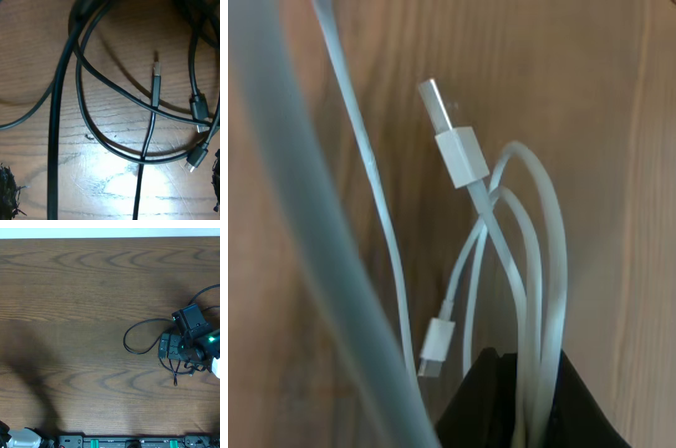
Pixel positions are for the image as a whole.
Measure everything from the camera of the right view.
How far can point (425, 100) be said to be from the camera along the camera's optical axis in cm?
17.0

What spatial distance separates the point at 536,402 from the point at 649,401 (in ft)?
0.90

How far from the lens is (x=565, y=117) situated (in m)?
0.22

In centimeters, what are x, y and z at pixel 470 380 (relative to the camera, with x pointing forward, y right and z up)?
(7.5, 0.3, -2.9)

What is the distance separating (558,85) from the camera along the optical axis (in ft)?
0.70

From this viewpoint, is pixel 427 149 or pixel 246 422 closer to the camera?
pixel 246 422

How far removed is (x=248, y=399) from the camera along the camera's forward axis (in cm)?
14.1

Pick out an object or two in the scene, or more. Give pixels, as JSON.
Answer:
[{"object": "white cable", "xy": [537, 263]}]

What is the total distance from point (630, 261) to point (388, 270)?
17.9 centimetres

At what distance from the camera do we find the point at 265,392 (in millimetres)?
142

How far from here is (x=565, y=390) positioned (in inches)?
2.71

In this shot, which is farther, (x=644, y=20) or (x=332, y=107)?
(x=644, y=20)

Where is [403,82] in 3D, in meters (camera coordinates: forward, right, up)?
(0.165, -0.019, 0.056)

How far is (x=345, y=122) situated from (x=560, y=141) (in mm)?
118

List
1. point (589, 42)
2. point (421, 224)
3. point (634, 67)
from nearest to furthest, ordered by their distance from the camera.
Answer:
point (421, 224) → point (589, 42) → point (634, 67)

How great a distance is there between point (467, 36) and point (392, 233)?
9.3 centimetres

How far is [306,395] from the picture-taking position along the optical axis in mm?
147

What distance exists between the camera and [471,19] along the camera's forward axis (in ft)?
0.60
